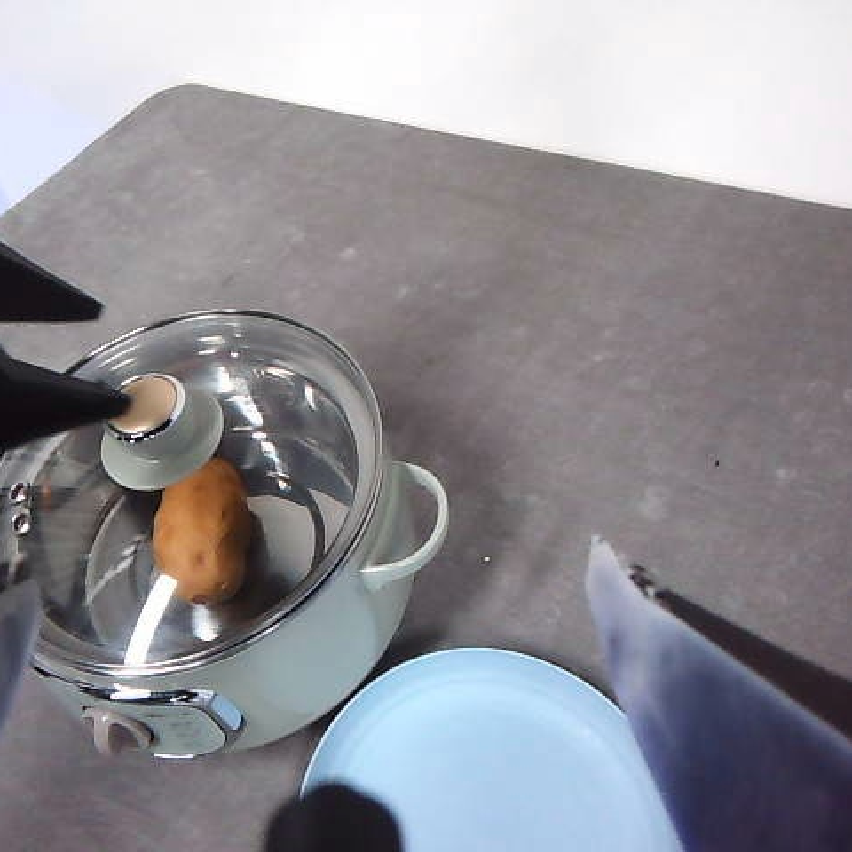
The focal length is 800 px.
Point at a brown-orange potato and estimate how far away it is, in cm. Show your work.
Location: (205, 529)
Edge pixels: (153, 531), (252, 531)
Size in the image = 252 − 153 = 99 px
Actual size ≈ 6.0 cm
Distance from the camera = focal length × actual size / size in the image = 800 × 6.0 / 99 = 48.5 cm
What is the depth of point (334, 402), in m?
0.49
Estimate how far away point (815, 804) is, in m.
0.08
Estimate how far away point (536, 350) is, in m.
0.64
